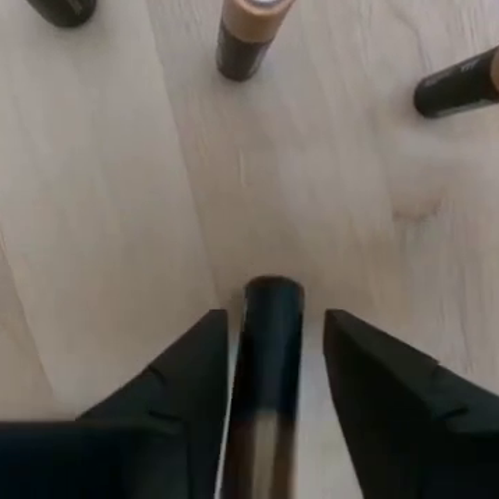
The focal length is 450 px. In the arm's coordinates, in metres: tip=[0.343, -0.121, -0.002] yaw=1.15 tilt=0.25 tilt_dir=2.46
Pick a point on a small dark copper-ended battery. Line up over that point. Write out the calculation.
Small dark copper-ended battery: pixel (257, 471)
Going straight down, the gripper lands at: (277, 327)
Error right in the picture ≈ -0.008 m
Error up in the picture ≈ -0.022 m
Picture right, in the arm's axes = (cos(yaw), sin(yaw)) = (cos(1.15), sin(1.15)) = (0.408, 0.913)
Picture up, in the arm's axes = (-sin(yaw), cos(yaw)) = (-0.913, 0.408)
Move = error right × picture right + error up × picture up = -0.008 × (0.408, 0.913) + (-0.022) × (-0.913, 0.408) = (0.017, -0.016) m
Goal = tip + move = (0.343, -0.121) + (0.017, -0.016) = (0.360, -0.137) m
Distance to move = √(0.017² + (-0.016)²) = 0.023 m
Lined up before moving (within 0.02 m)? 0.023 ≥ 0.02, so no
